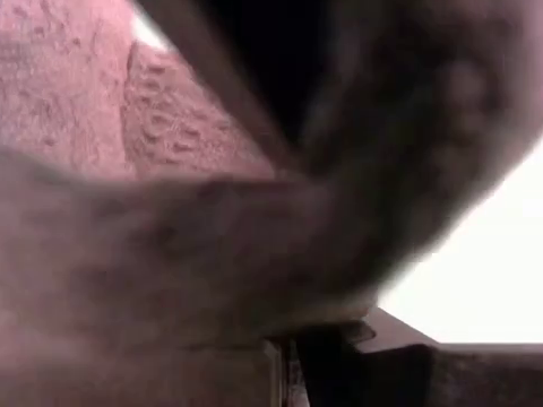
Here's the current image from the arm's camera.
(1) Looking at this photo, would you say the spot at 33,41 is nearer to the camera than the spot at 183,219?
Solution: No.
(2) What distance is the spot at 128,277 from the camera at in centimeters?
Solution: 10.5cm.
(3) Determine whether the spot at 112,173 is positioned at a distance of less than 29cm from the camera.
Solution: Yes.
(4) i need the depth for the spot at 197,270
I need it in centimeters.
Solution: 10.2cm.
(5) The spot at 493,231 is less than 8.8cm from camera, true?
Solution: No.
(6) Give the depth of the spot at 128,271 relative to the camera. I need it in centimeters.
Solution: 10.6cm.
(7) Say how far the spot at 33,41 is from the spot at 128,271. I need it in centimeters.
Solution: 10.1cm.
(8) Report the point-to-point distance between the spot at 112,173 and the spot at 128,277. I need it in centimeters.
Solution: 3.9cm.
